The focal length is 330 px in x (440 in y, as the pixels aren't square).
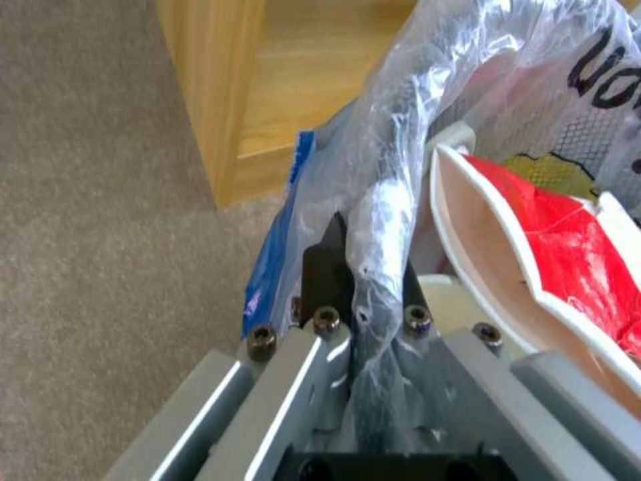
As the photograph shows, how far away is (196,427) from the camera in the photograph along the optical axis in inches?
2.72

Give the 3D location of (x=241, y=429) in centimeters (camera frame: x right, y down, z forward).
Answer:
(-1.6, 2.8, 6.6)

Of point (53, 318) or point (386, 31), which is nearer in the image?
point (53, 318)

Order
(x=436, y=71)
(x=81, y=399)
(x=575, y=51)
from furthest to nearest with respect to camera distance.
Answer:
(x=81, y=399) → (x=575, y=51) → (x=436, y=71)

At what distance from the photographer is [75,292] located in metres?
0.376

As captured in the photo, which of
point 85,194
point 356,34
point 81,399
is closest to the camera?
point 81,399

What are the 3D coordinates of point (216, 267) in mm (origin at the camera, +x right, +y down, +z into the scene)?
(-141, 25, 447)

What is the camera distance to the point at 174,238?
0.439 m

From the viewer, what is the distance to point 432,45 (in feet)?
0.406

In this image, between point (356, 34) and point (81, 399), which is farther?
point (356, 34)

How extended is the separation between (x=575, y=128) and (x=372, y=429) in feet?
0.533

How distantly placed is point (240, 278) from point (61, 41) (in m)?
0.382

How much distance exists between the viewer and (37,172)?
1.332 ft

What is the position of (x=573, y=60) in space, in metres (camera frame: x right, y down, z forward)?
(0.119, -0.064, 0.149)

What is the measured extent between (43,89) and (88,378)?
31.3 cm

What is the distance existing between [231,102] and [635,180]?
34.5 cm

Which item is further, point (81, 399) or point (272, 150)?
point (272, 150)

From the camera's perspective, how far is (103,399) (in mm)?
352

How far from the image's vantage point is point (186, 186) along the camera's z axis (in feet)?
1.551

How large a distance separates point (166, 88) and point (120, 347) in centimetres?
31.1

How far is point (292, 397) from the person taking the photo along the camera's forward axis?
0.240ft

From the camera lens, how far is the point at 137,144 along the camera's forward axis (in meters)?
0.468

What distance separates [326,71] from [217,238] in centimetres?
26.3
